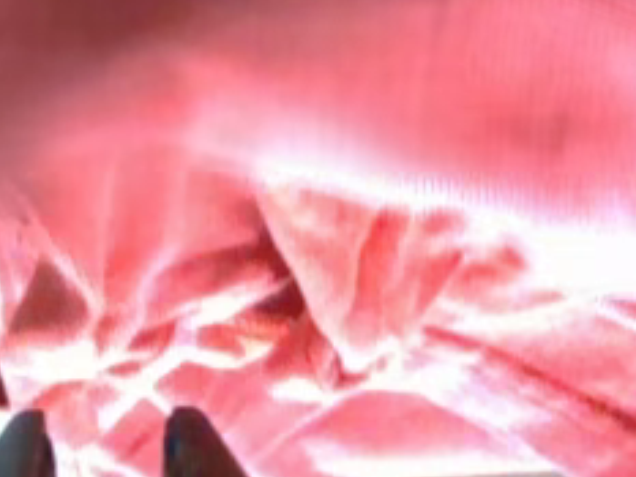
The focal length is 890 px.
The distance between the lens and the surface at <590, 6> is 5.2 inches.
The surface at <227, 355> has a depth from the camera of 7.7 inches.
Going straight from the surface at <590, 6> to the surface at <555, 102> covers 0.6 inches.
In this image, the depth of the surface at <156, 28> is roughly 5.4 inches.
